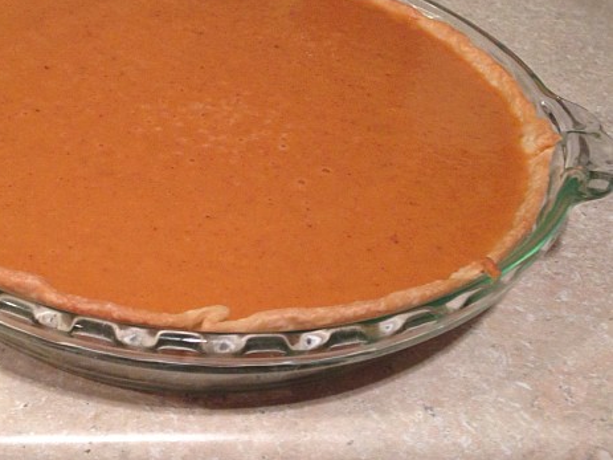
Input: How far does the camera sit from the pie dish handle at x=583, y=149 in centimeters? Round it.
Output: Around 51cm.
Input: How far does the camera sit from the pumpkin pie in centimeters? Round it.
Output: Around 52cm.
Input: How far does the camera sit from pixel x=17, y=97 in centimeters? Round it.
Output: Around 54cm.
Input: How far does the camera sit from pixel x=290, y=53 in centimeters? Round it.
Output: Around 58cm.
Input: How far does the camera sit from pixel x=452, y=300 in centimeters? Round it.
Output: Around 45cm.
Input: How far does the camera sit from pixel x=86, y=186 in centimeters? Round it.
Output: Around 50cm.
